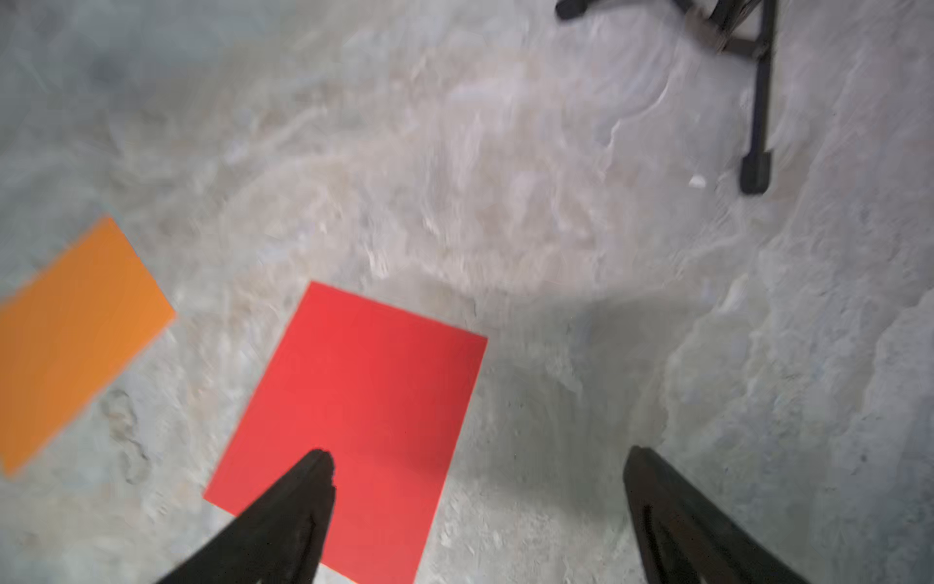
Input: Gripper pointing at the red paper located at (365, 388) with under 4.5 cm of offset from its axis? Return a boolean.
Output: false
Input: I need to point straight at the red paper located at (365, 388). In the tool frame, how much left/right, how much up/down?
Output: 6.5 cm left, then 4.4 cm down
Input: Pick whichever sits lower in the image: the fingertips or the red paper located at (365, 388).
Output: the fingertips
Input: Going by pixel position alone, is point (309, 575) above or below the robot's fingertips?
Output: below
